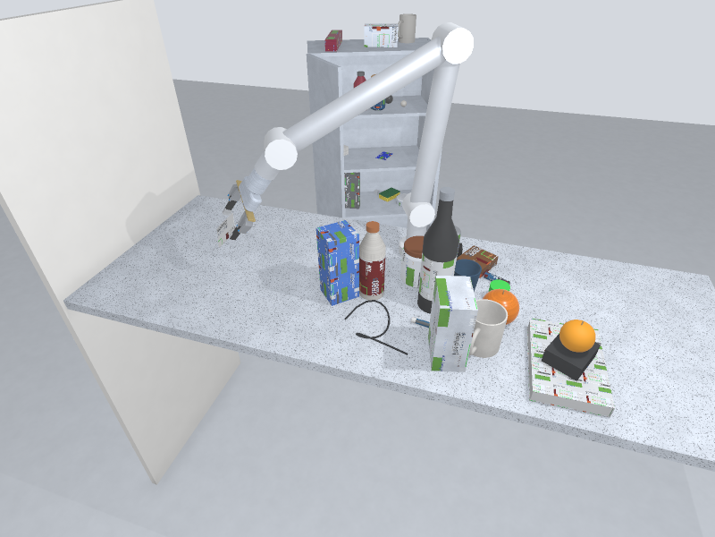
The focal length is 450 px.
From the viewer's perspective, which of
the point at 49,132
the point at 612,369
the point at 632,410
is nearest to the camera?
the point at 632,410

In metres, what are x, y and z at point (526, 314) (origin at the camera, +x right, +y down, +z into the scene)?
(0.396, 0.108, 1.046)

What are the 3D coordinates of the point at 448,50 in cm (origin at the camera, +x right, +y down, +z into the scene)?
(18.5, -44.3, 91.2)

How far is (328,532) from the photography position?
147.6 cm

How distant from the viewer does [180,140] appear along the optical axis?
140.0 centimetres

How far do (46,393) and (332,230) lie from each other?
1.702m

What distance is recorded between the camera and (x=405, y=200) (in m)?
1.171

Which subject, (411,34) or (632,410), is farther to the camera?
(411,34)

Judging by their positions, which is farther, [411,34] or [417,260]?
[411,34]

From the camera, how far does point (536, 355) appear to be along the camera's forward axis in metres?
0.907

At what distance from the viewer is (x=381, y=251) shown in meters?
1.012

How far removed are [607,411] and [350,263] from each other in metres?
0.583

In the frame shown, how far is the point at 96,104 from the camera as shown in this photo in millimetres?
1088

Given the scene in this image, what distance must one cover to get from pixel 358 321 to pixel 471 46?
2.066ft

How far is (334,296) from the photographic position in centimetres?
106.1

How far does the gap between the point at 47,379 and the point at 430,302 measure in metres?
1.862

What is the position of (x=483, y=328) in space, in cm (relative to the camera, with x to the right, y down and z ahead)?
(25.2, 12.0, 89.4)

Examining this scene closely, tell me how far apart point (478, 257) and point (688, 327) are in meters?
0.488

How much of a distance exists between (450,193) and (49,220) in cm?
90.0

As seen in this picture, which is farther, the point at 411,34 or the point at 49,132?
the point at 411,34

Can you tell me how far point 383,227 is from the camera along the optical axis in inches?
53.46

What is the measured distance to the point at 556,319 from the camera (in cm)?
103.1

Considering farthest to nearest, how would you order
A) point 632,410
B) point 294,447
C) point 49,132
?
point 294,447
point 49,132
point 632,410
